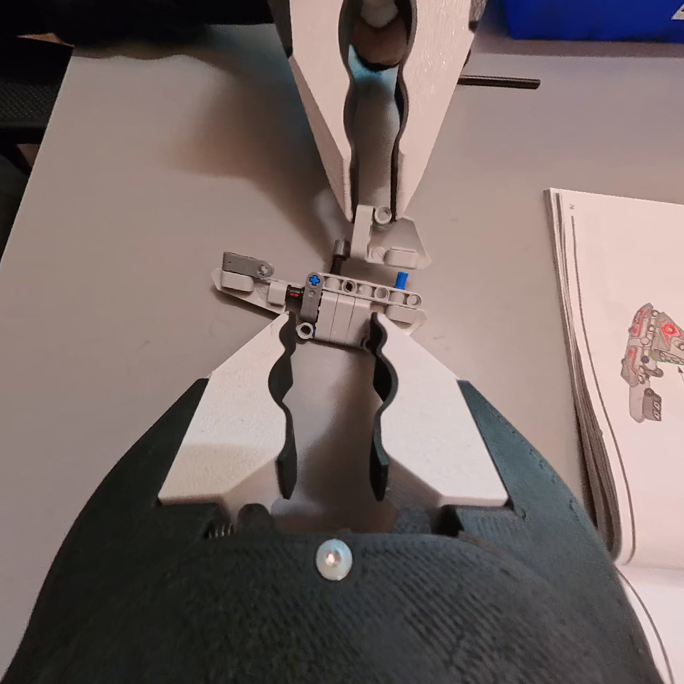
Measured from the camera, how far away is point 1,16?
196 millimetres

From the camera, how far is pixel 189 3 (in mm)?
186

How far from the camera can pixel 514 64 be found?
227mm

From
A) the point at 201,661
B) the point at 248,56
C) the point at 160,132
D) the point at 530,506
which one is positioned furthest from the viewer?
the point at 248,56

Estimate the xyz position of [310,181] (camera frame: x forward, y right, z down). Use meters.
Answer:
(0.183, -0.019, -0.094)

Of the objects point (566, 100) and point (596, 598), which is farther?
point (566, 100)

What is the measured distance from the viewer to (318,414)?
14.5 cm

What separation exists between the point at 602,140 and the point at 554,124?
0.108 feet

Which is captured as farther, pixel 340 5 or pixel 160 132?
pixel 160 132

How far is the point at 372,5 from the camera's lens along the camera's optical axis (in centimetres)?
14.4

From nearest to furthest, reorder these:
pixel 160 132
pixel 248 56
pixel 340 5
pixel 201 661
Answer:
pixel 201 661 → pixel 340 5 → pixel 160 132 → pixel 248 56

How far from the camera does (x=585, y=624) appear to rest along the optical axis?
0.05 m

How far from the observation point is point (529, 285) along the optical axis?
17.5 centimetres

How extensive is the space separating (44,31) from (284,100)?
0.18 metres

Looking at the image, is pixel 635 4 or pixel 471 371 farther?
pixel 635 4

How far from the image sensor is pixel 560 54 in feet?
0.77

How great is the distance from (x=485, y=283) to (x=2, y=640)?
25.6cm

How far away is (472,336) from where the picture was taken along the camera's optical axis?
0.16 meters

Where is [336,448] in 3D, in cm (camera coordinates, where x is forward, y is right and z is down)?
(14.1, -0.3, 4.9)

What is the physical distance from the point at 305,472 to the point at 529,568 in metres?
0.10

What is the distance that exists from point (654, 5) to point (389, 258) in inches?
11.08

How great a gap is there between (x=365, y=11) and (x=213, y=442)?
0.20 metres

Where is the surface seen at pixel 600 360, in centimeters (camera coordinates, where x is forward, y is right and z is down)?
(16.0, 12.9, 1.0)
